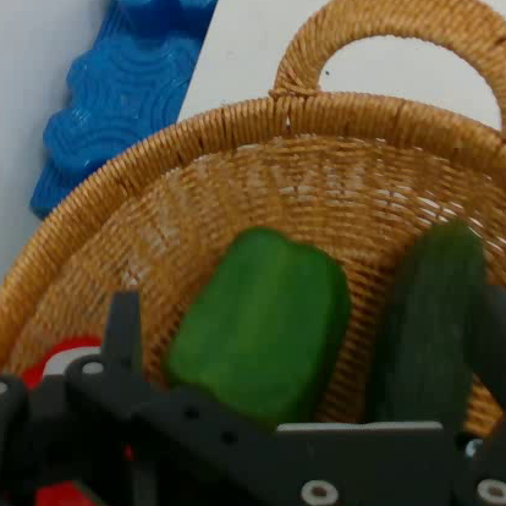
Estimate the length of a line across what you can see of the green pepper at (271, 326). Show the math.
True size: about 5.7 cm
Edges: (200, 294), (335, 356)
Size in pixels = sqrt((335 - 200)^2 + (356 - 294)^2) = 149 px
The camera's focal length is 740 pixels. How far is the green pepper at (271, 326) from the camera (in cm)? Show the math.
Depth = focal length * true size / size in pixels = 740 * 5.7 / 149 = 28.3 cm
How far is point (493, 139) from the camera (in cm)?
27.4
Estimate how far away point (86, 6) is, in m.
0.570
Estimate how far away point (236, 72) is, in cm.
42.6
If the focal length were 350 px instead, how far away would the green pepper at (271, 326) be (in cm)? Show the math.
Depth = focal length * true size / size in pixels = 350 * 5.7 / 149 = 13.4 cm
